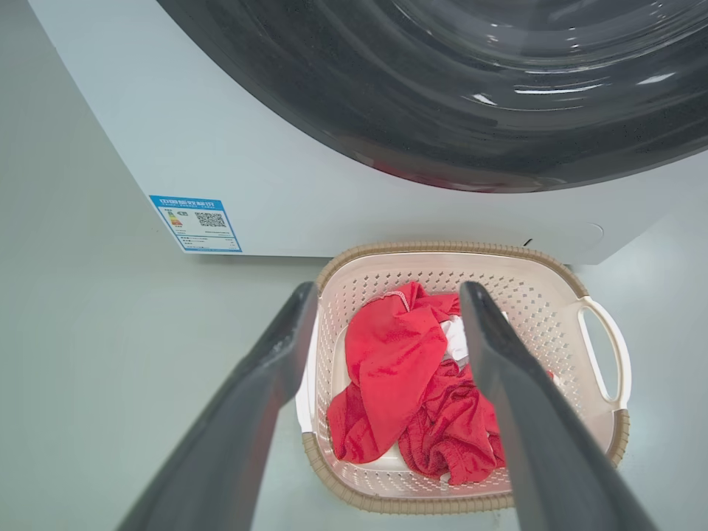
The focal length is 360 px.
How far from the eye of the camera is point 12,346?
0.444 m

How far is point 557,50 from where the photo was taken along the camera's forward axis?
0.246 m

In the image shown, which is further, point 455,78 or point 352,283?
point 352,283

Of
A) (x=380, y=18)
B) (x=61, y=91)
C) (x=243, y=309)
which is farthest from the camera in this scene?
(x=61, y=91)

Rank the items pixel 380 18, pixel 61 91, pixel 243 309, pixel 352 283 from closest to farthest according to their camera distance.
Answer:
pixel 380 18 → pixel 352 283 → pixel 243 309 → pixel 61 91

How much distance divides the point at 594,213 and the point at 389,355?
30.7 cm

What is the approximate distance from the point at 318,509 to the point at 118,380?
27.9cm

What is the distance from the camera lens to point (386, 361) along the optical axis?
0.393 meters

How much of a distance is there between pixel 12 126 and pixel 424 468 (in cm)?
79.8

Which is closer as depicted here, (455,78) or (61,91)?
(455,78)

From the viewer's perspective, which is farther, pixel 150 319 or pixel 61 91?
pixel 61 91

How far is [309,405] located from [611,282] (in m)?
0.563

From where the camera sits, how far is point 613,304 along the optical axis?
1.828ft

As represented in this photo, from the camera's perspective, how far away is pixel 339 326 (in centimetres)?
43.5

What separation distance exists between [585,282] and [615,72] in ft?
1.372

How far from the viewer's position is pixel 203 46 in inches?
8.55

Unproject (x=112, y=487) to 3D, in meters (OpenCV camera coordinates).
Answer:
(-0.257, 0.236, 0.385)

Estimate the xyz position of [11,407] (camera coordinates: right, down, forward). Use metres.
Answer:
(-0.384, 0.159, 0.412)

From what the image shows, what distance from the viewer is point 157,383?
441mm

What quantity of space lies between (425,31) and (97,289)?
1.616ft

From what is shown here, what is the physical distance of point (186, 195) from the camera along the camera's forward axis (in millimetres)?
379

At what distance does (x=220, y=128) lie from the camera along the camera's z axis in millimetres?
303

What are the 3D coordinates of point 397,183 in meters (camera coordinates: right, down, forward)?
(0.045, -0.082, 0.362)
